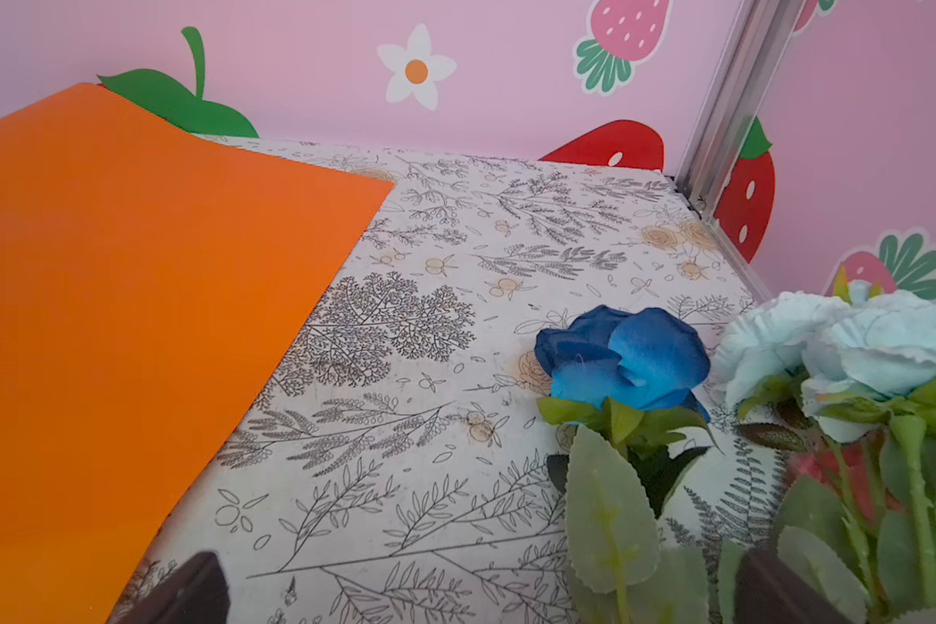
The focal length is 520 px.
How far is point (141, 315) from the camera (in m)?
0.26
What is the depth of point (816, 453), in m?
0.24
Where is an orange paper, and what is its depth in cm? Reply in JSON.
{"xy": [26, 314], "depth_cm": 25.0}
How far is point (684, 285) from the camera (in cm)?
35.0
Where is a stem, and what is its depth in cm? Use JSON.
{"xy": [906, 428], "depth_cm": 19.3}
